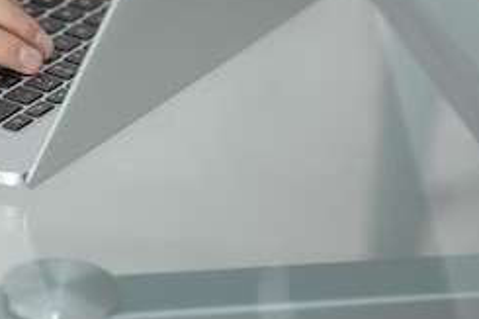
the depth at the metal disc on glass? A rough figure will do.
1.3 metres
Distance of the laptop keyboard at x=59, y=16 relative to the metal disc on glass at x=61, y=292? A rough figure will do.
0.3 metres
